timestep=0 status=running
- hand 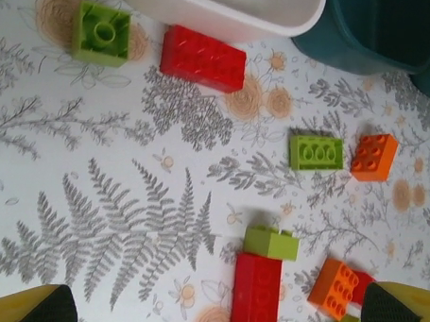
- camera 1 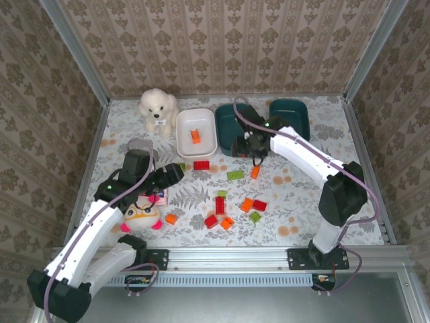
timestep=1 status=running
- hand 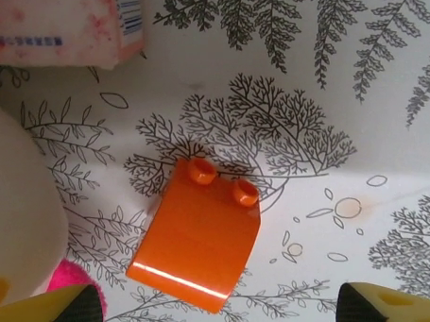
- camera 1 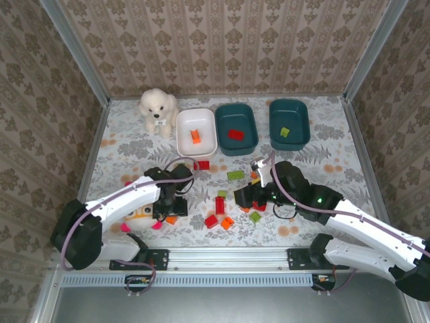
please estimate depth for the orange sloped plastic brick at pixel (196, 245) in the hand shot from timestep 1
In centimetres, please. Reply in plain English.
The orange sloped plastic brick at pixel (196, 245) in the hand shot from timestep 1 has a depth from the camera of 11.0 centimetres.
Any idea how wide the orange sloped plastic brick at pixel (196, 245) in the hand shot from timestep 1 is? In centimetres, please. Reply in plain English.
A gripper closing on the orange sloped plastic brick at pixel (196, 245) in the hand shot from timestep 1 needs an opening of about 3.1 centimetres.
